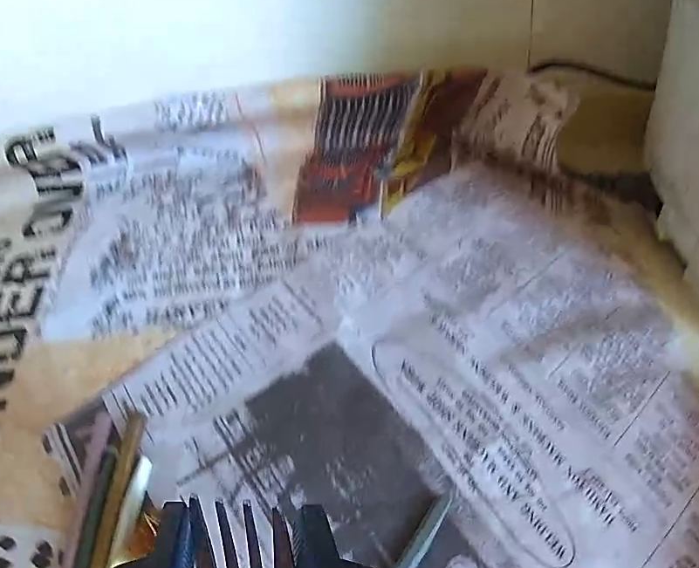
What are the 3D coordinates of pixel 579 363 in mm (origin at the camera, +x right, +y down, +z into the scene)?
(115, 34, 247)

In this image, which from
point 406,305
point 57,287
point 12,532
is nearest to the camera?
point 12,532

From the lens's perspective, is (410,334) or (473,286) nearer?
(410,334)

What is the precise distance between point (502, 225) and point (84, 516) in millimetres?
274

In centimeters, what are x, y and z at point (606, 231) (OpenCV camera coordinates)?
(16.3, -3.9, 31.3)

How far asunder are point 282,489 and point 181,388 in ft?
0.245

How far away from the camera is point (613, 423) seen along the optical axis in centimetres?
22.6

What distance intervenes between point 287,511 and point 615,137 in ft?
1.056

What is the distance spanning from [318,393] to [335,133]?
0.679 feet

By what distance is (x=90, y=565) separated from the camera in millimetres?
181

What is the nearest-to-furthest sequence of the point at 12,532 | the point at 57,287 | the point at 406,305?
the point at 12,532, the point at 406,305, the point at 57,287

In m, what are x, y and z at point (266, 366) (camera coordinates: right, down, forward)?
(-0.039, 0.039, 0.252)

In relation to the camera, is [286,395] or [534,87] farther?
[534,87]

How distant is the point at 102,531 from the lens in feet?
0.628

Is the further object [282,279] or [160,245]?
[160,245]

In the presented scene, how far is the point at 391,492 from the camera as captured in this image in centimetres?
20.8

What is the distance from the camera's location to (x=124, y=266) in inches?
12.01

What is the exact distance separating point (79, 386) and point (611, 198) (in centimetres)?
34.9

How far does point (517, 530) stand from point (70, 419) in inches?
8.51

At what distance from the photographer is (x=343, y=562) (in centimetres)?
9.0

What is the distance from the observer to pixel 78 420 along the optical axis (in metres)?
0.234

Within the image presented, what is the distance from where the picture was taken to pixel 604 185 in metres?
0.305

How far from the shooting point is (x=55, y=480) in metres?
0.213
